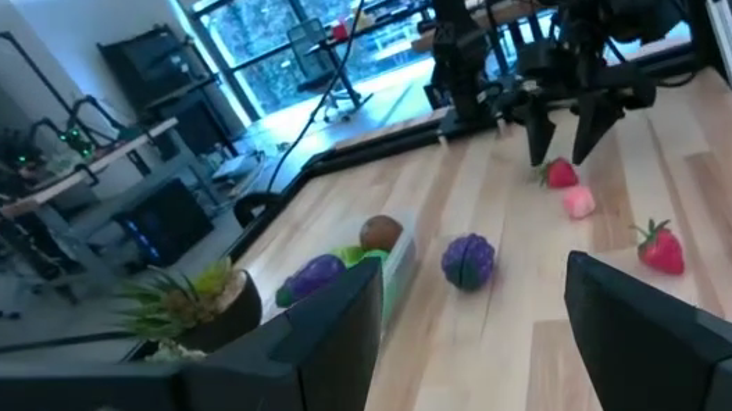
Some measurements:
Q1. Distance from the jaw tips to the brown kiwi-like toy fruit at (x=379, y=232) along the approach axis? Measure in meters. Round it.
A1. 0.34 meters more.

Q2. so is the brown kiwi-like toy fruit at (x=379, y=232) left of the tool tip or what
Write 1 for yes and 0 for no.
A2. 1

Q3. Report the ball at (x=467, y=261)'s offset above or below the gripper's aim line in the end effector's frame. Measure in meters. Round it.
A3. The up/down move of the end effector in its own frame that lines it up with the ball at (x=467, y=261) is 0.14 meters down.

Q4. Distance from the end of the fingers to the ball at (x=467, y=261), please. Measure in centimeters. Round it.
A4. Approximately 30 centimeters.

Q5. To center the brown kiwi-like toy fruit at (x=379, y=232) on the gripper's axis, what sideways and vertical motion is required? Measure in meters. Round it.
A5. It's 0.06 meters to the left and 0.14 meters down in the gripper's frame.

